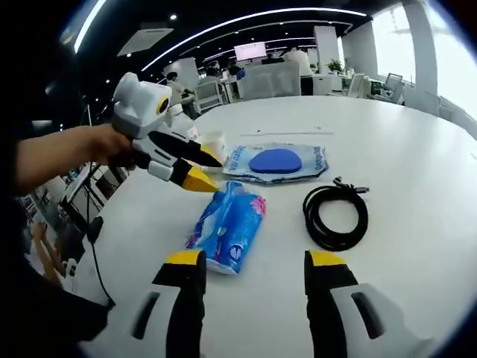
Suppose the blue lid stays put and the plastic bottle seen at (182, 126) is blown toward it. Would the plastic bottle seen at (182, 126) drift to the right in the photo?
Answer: Yes.
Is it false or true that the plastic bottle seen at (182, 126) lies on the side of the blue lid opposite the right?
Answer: True.
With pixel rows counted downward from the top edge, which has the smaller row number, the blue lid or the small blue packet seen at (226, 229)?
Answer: The blue lid.
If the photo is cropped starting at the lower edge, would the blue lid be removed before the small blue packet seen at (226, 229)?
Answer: No.
